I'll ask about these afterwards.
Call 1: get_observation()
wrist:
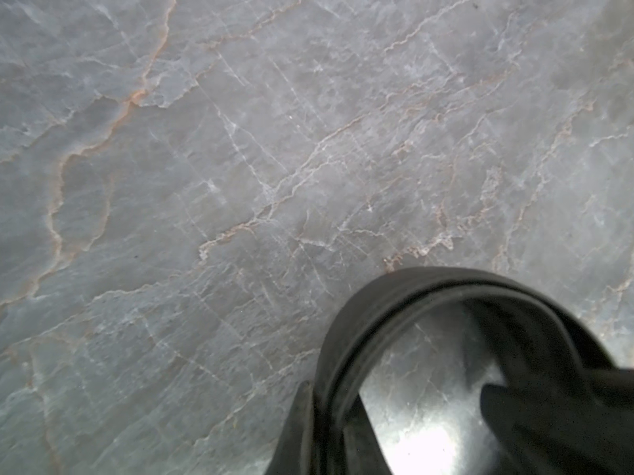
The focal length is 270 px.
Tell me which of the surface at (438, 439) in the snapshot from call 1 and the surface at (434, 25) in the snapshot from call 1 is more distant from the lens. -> The surface at (434, 25) in the snapshot from call 1
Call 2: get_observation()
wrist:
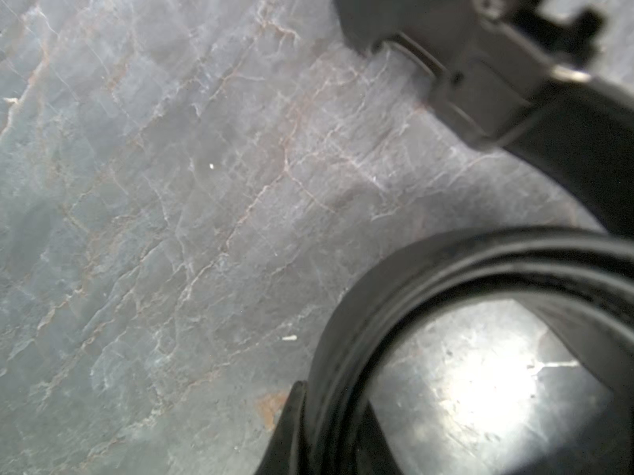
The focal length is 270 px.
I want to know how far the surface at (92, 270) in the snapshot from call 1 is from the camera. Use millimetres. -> 104 millimetres
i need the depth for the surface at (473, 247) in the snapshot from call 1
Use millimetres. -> 128 millimetres
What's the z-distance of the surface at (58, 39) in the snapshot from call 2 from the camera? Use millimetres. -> 127 millimetres
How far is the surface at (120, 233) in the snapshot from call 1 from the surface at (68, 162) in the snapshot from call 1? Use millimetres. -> 33 millimetres
